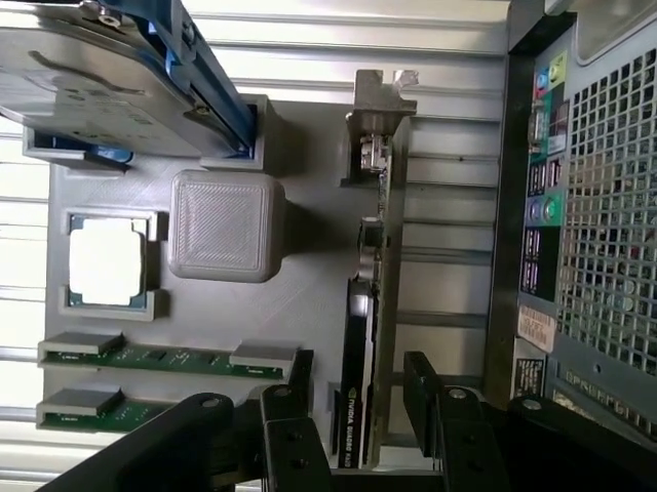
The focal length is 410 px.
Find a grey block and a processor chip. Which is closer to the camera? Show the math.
Grey block: pixel (227, 227), depth ≈ 10.3 cm
Processor chip: pixel (106, 261), depth ≈ 23.3 cm
Comparison: 10.3 < 23.3
Closer: grey block
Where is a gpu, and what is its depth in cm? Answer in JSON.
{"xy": [369, 309], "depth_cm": 17.1}
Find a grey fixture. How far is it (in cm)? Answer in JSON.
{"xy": [309, 297], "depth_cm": 24.6}
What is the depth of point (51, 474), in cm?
26.4
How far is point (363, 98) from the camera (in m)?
0.122
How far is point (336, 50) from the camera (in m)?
0.247
